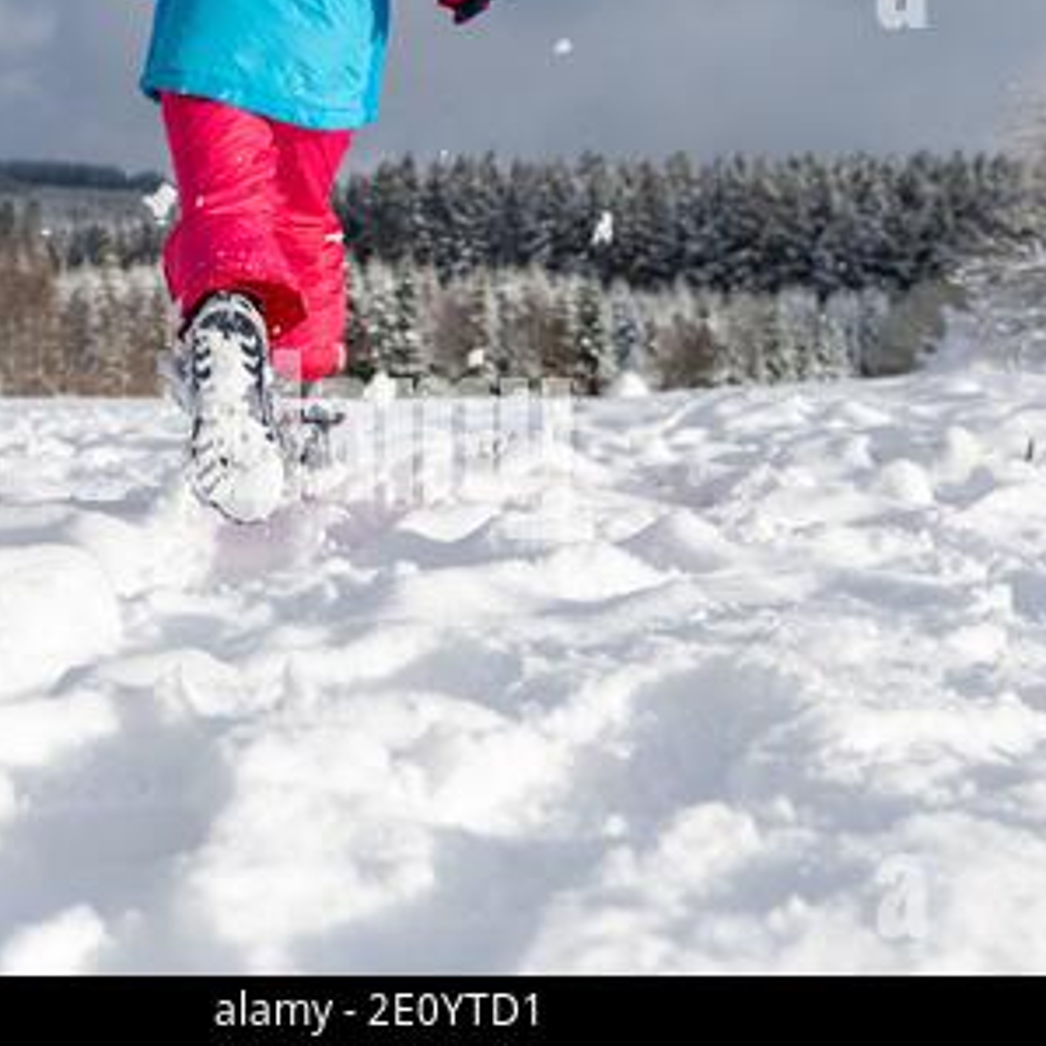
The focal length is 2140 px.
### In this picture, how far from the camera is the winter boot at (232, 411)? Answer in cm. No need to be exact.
Around 197 cm

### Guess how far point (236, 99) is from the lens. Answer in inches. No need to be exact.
Around 83 in

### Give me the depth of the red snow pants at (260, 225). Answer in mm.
Around 2100 mm

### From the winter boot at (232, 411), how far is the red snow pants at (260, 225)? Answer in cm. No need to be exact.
Around 23 cm

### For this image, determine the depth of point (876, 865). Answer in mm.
Around 1365 mm

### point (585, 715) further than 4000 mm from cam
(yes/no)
No

